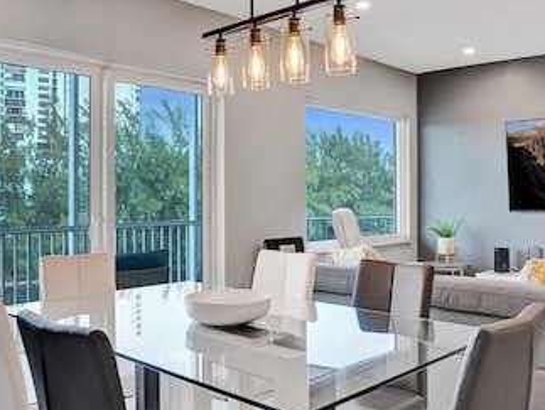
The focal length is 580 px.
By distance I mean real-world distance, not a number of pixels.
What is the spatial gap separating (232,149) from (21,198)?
163 cm

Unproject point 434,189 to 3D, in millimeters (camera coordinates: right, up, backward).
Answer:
(1889, 174, -6644)

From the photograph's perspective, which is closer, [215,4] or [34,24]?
[34,24]

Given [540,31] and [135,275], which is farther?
[540,31]

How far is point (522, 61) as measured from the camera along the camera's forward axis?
19.6ft

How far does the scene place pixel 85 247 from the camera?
3756mm

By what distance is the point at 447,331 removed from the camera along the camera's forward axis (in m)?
2.27

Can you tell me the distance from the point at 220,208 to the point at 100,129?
1117 millimetres

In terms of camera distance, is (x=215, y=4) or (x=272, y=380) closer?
(x=272, y=380)

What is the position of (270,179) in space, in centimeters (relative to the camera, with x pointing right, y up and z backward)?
(-1, 21, -486)

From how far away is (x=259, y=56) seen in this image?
92.3 inches

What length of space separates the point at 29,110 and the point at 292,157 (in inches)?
88.0

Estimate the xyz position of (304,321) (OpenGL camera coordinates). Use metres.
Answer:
(0.14, -0.50, -2.46)

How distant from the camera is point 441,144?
6595mm

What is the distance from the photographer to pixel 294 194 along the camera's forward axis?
508cm

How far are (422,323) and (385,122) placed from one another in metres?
4.43

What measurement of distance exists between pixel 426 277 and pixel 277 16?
132 centimetres

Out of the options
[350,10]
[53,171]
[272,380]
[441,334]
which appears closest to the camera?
[272,380]

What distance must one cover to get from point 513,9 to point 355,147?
2.22 m

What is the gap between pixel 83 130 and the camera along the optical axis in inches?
149

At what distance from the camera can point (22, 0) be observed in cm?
340

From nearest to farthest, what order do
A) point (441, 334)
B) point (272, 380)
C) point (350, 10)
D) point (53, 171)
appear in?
point (272, 380) < point (441, 334) < point (53, 171) < point (350, 10)

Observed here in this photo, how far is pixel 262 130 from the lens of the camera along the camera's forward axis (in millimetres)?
4792
